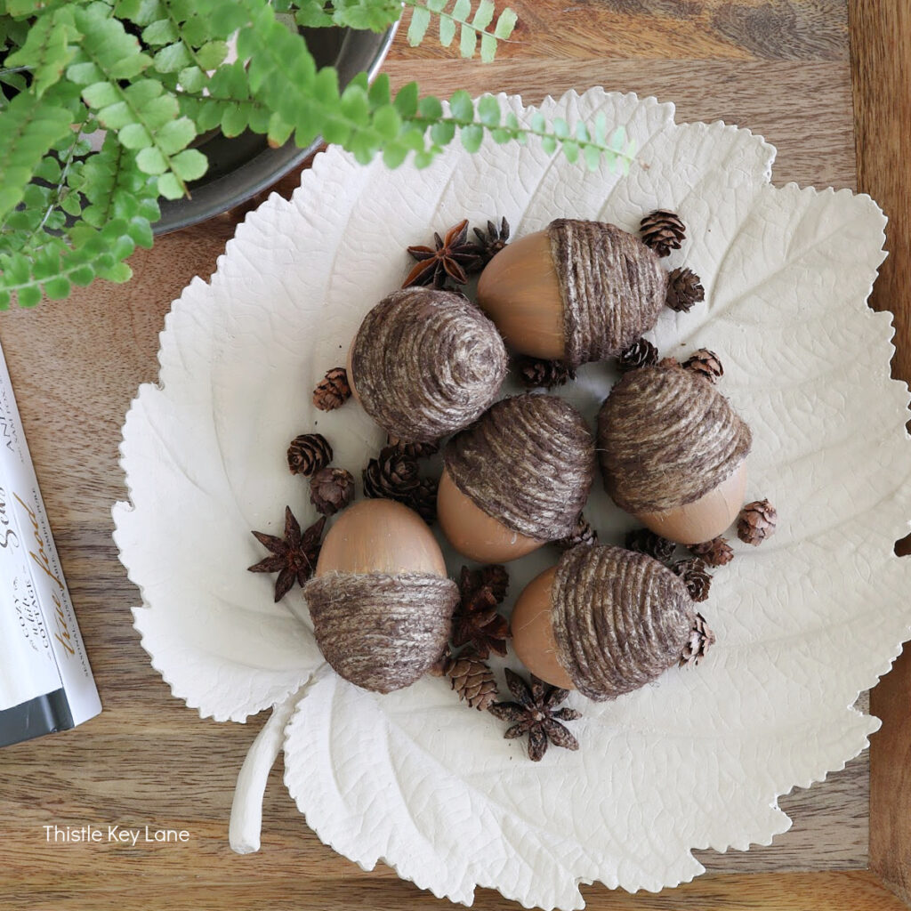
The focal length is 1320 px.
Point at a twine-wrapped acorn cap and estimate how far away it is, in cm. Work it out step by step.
Pixel: (425, 363)
Edges: (356, 391), (498, 334)
Size in the image = √((498 - 356)² + (391 - 334)²) = 153 px
Real size ≈ 4.8 cm
Distance from the camera = focal length × real size / size in the image = 1320 × 4.8 / 153 = 41.4 cm
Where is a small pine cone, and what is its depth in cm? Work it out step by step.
Pixel: (471, 681)
Edges: (457, 655), (487, 706)
Size in the image = √((487 - 457)² + (706 - 655)²) = 59 px
Real size ≈ 2.0 cm
Distance from the camera = focal length × real size / size in the image = 1320 × 2.0 / 59 = 44.7 cm
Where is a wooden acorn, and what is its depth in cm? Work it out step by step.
Pixel: (574, 292)
Edges: (478, 299), (667, 285)
Size in the image = √((667 - 478)² + (299 - 285)²) = 190 px
Real size ≈ 6.2 cm
Distance from the camera = focal length × real size / size in the image = 1320 × 6.2 / 190 = 43.1 cm
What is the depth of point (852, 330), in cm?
46.3
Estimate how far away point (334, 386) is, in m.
0.45
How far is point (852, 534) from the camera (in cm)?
46.3
